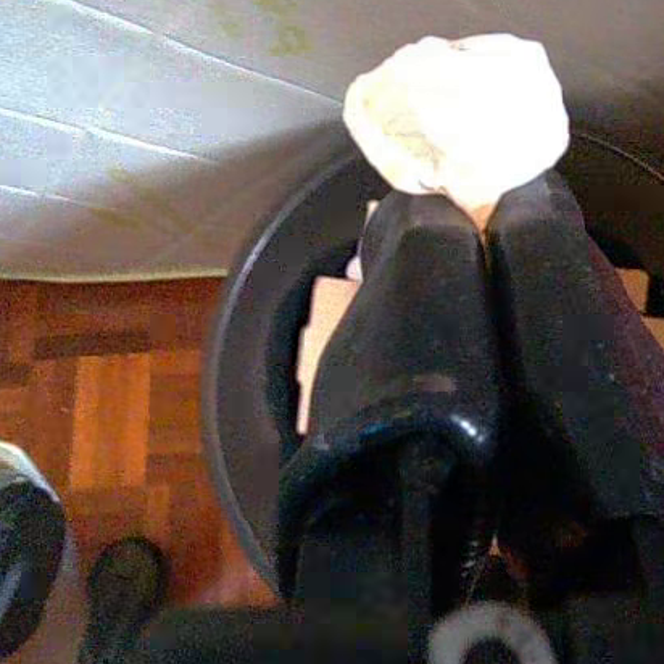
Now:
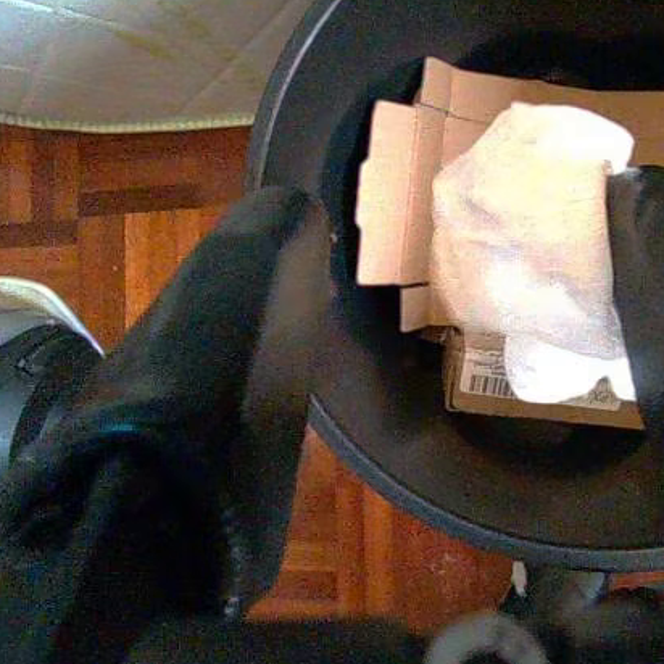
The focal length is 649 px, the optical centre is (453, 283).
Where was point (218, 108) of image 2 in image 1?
[176, 264]
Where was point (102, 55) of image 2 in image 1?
[75, 226]
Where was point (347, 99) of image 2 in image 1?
[289, 276]
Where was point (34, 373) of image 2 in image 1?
[3, 529]
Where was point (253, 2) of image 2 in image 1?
[214, 189]
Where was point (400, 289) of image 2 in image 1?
hidden
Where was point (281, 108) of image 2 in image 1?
[231, 289]
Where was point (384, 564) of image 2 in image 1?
out of view
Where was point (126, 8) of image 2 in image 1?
[103, 194]
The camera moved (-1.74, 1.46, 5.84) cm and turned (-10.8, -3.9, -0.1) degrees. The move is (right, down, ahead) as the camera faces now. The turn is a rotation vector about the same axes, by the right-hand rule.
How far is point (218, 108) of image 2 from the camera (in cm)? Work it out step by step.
In image 1: (176, 264)
Lens distortion: small
Corrected for the turn = (176, 264) rotated by (10.8, 3.9, 0.1) degrees = (221, 141)
Shift in y = 141 - 108 = 33 px
Pixels from centre = 141 - 283 = -142 px
Depth = (focal length * move down - pixels from centre * move ahead) / shift = (649 * 1.46 - (-142) * 5.84) / 33 = (947.54 - (-829.28)) / 33 = 1776.82 / 33 = 53.8 cm
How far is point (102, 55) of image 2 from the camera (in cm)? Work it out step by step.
In image 1: (75, 226)
Lens distortion: small
Corrected for the turn = (75, 226) rotated by (10.8, 3.9, 0.1) degrees = (121, 103)
Shift in y = 103 - 55 = 48 px
Pixels from centre = 103 - 283 = -180 px
Depth = (focal length * move down - pixels from centre * move ahead) / shift = (649 * 1.46 - (-180) * 5.84) / 48 = (947.54 - (-1051.2)) / 48 = 1998.74 / 48 = 41.6 cm
